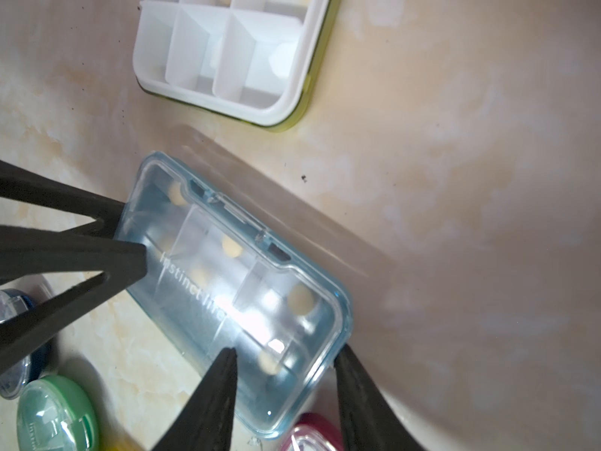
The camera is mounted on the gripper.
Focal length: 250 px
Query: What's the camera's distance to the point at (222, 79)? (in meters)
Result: 0.104 meters
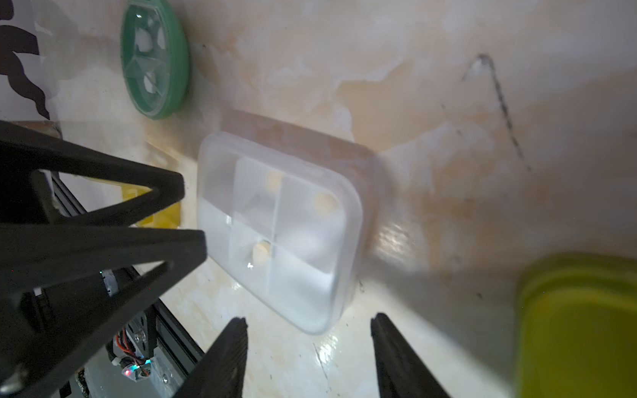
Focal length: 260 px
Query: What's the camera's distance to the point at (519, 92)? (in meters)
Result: 0.076 meters
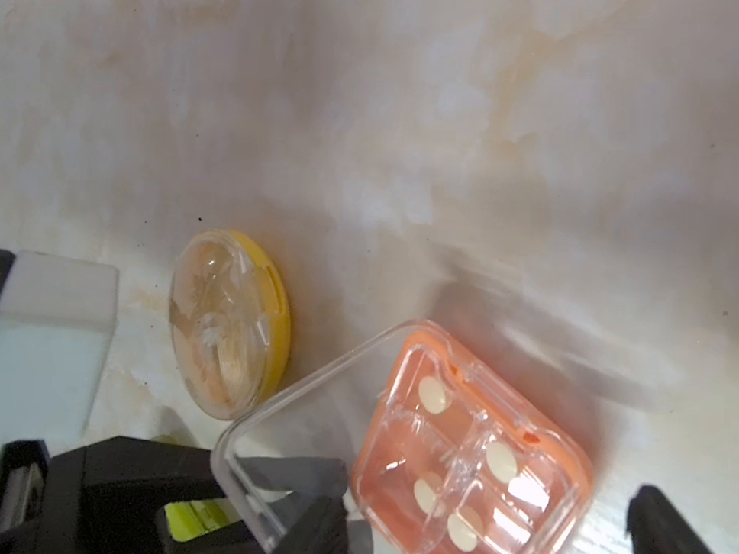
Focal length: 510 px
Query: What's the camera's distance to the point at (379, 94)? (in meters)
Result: 0.188 meters
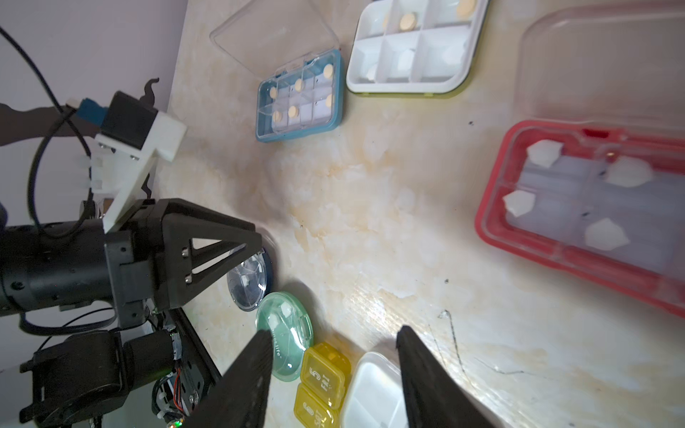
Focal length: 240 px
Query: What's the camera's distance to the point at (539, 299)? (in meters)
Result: 0.136 meters
